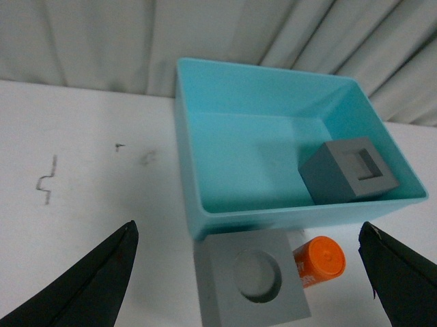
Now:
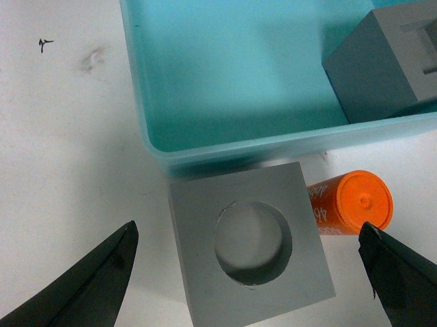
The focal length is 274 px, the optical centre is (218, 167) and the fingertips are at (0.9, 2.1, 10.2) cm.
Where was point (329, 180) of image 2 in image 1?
[304, 244]
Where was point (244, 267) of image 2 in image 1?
[250, 295]
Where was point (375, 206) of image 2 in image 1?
[333, 259]
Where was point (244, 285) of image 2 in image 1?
[253, 302]
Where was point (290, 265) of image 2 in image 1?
[281, 292]
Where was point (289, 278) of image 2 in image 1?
[281, 301]
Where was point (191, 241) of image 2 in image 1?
[219, 271]
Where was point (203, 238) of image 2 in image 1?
[227, 270]
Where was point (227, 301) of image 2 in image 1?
[241, 312]
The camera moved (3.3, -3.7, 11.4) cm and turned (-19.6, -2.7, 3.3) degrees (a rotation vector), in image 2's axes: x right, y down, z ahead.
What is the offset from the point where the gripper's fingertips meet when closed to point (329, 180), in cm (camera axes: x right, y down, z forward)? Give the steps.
Same point in image 1: (304, 244)
Lens distortion: small
Corrected for the turn = (304, 244) rotated by (19.6, 2.7, -3.3) degrees = (317, 143)
Disparity in y = 143 - 180 = -37 px
Pixels from centre = 143 - 167 = -24 px
Depth = (focal length * move down - pixels from centre * move ahead) / disparity = (274 * (-3.7) - (-24) * 11.4) / (-37) = (-1013.8 - (-273.6)) / (-37) = -740.2 / (-37) = 20.0 cm
Right of the camera = (x - centre x) * depth / focal length = (329 - 218) * 20.0 / 274 = 8.1 cm
Down from the camera = (y - centre y) * depth / focal length = (180 - 167) * 20.0 / 274 = 0.9 cm
Offset = (right, down, depth) - fingertips = (8.1, 0.9, 20.0) - (0.9, 2.1, 10.2) = (7.2, -1.2, 9.8) cm
If I closed now, would that point be between the fingertips? no
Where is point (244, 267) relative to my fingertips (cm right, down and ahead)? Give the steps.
Same point in image 1: (250, 295)
Lens distortion: small
Corrected for the turn = (250, 295) rotated by (19.6, 2.7, -3.3) degrees = (264, 191)
Disparity in y = 191 - 267 = -76 px
Pixels from centre = 191 - 167 = 24 px
Depth = (focal length * move down - pixels from centre * move ahead) / disparity = (274 * (-3.7) - 24 * 11.4) / (-76) = (-1013.8 - 273.6) / (-76) = -1287.4 / (-76) = 16.9 cm
Right of the camera = (x - centre x) * depth / focal length = (244 - 218) * 16.9 / 274 = 1.6 cm
Down from the camera = (y - centre y) * depth / focal length = (267 - 167) * 16.9 / 274 = 6.2 cm
Offset = (right, down, depth) - fingertips = (1.6, 6.2, 16.9) - (0.9, 2.1, 10.2) = (0.7, 4.1, 6.7) cm
If I closed now, would that point be between the fingertips? no
